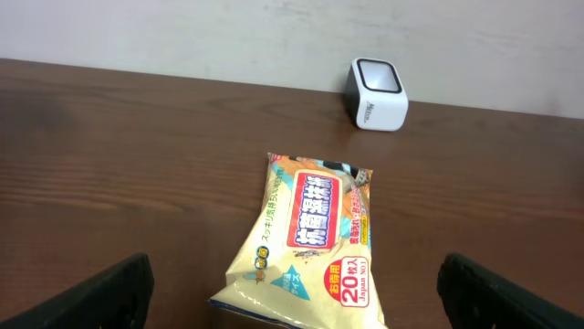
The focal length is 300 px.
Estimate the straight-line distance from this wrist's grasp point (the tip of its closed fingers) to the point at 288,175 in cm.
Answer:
18.7

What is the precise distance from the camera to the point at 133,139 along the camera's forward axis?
0.368 meters

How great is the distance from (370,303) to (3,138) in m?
0.418

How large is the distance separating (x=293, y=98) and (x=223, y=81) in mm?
131

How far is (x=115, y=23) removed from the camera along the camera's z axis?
18.17 inches

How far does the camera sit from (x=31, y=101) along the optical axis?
0.389m

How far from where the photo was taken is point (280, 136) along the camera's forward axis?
43.0cm

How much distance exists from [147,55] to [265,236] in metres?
0.419

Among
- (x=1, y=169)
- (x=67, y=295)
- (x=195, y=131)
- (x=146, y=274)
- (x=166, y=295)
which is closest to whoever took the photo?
(x=67, y=295)

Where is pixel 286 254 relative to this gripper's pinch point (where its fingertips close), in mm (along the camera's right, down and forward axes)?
(-5, 35, 133)

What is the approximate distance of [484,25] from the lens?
543 millimetres

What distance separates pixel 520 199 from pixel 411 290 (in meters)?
0.268

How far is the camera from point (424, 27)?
20.95 inches

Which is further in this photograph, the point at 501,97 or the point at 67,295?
the point at 501,97

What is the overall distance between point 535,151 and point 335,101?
0.385m

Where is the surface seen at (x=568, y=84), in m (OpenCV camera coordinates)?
(0.604, -0.178, 0.647)

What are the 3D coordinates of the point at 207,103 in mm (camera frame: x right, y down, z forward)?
(-137, -97, 470)

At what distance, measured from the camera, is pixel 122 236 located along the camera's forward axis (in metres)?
0.260

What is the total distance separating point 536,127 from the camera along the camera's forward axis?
2.117 ft

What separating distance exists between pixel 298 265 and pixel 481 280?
16.3cm

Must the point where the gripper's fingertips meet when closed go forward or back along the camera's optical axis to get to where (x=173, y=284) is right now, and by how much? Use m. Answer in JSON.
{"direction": "forward", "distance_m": 0.138}

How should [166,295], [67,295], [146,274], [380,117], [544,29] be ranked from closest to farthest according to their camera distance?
[67,295] < [146,274] < [166,295] < [380,117] < [544,29]

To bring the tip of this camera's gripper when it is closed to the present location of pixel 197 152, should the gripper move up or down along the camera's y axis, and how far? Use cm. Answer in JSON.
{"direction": "up", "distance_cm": 5.0}

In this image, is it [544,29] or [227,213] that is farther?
[544,29]

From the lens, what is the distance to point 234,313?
0.224 metres

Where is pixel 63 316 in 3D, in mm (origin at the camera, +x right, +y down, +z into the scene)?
(-50, 32, 63)

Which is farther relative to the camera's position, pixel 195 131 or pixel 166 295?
pixel 195 131
